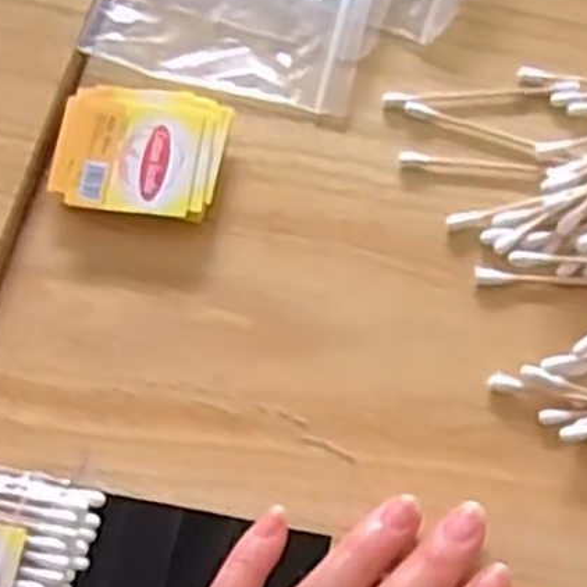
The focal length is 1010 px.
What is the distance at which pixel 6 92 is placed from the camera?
1.216 ft

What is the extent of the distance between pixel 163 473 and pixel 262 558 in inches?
1.73

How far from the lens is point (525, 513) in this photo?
1.034ft

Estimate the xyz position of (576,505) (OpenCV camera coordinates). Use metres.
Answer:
(0.089, 0.067, 0.314)

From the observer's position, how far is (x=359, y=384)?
330mm

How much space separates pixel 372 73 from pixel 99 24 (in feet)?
0.341

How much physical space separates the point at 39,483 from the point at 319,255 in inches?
4.69

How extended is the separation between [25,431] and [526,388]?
0.164m

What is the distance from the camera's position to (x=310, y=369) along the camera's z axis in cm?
33.2

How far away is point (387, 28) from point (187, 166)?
0.094 meters

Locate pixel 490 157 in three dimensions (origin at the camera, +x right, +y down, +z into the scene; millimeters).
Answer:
(70, -48, 357)

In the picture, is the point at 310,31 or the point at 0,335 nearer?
the point at 0,335

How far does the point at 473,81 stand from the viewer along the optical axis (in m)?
0.374

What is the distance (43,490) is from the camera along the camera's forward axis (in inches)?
12.51

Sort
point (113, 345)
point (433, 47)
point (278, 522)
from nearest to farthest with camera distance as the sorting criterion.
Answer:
point (278, 522), point (113, 345), point (433, 47)

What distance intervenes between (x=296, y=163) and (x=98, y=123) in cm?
7.2

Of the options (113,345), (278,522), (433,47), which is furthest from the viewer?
(433,47)

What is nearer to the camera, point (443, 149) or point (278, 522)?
point (278, 522)

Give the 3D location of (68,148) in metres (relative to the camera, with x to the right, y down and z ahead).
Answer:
(-0.079, -0.051, 0.359)

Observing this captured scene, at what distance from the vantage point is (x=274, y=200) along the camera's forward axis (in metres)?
0.357

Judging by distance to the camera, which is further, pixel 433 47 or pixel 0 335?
pixel 433 47

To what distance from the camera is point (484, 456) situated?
1.055ft

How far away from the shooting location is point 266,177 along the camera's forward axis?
36.0cm
